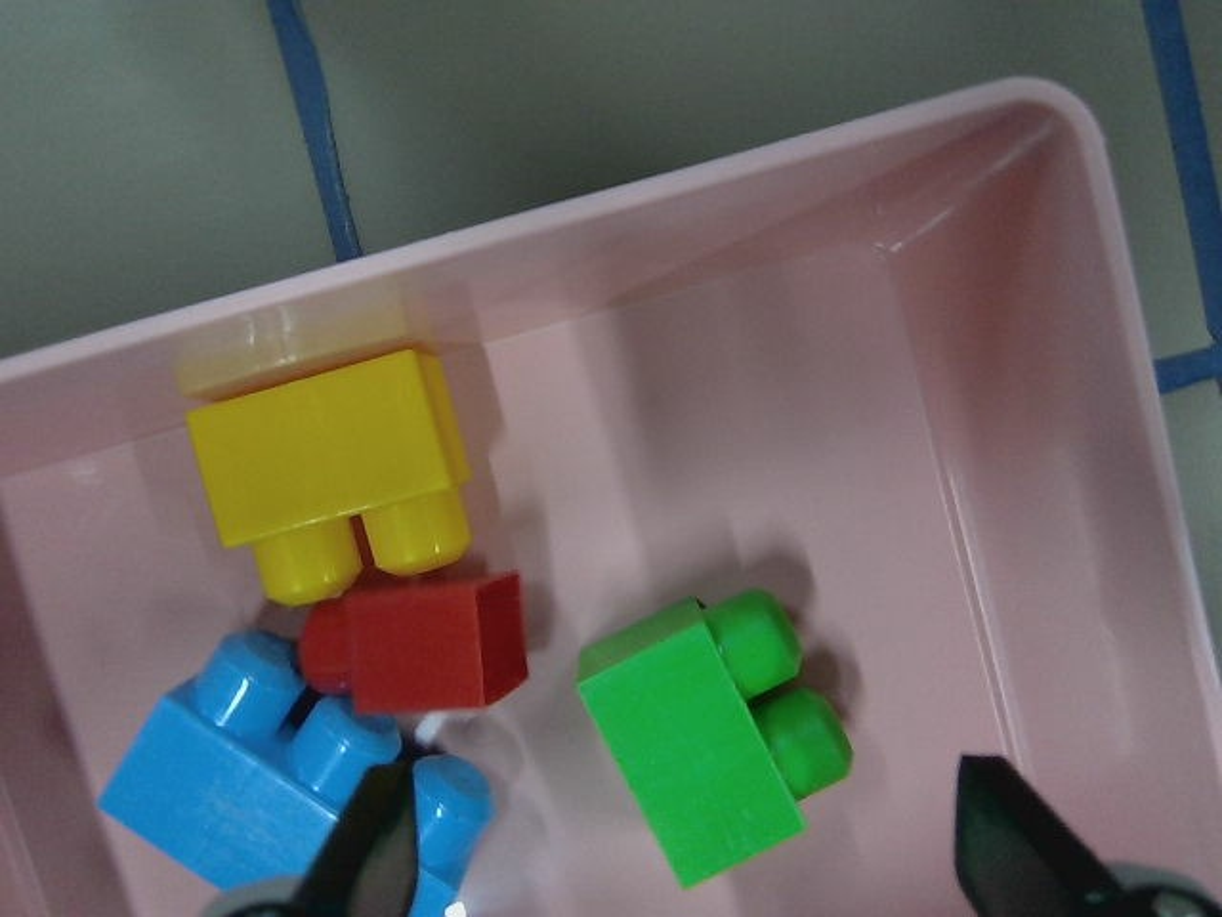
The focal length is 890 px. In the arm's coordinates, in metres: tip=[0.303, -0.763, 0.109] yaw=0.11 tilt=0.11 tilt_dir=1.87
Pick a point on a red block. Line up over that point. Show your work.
Red block: pixel (401, 644)
Spot straight below the gripper: (667, 676)
Gap right in the picture ≈ -0.070 m
Gap up in the picture ≈ 0.009 m
Picture right, in the arm's axes = (cos(yaw), sin(yaw)) = (cos(0.11), sin(0.11)) = (0.994, 0.110)
Picture up, in the arm's axes = (-sin(yaw), cos(yaw)) = (-0.110, 0.994)
Move = gap right × picture right + gap up × picture up = -0.070 × (0.994, 0.110) + 0.009 × (-0.110, 0.994) = (-0.071, 0.001) m
New position = tip + move = (0.303, -0.763) + (-0.071, 0.001) = (0.232, -0.762) m
Length of the move = √((-0.071)² + 0.001²) = 0.071 m
Lined up before the move (within 0.02 m)? 0.071 ≥ 0.02, so no
